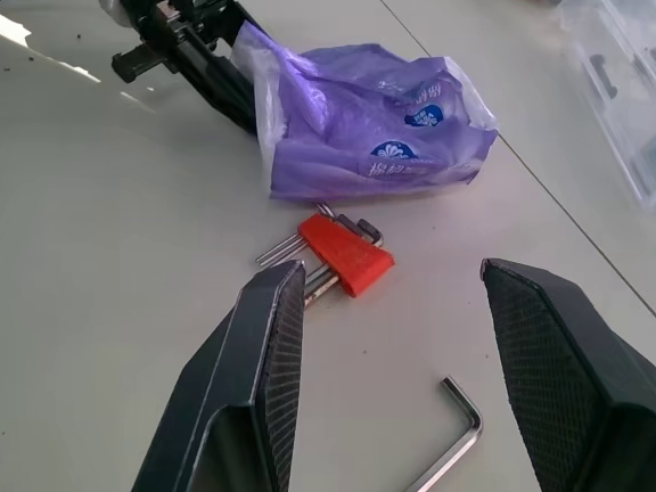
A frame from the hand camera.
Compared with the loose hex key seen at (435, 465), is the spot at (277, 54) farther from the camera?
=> yes
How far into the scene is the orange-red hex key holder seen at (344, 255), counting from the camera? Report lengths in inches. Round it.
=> approx. 9 inches
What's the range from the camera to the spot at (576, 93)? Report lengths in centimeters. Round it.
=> approx. 38 centimeters
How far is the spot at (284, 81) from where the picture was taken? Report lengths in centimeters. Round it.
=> approx. 21 centimeters
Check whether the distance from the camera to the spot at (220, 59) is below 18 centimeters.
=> no
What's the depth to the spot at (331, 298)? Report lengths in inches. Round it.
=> approx. 8 inches
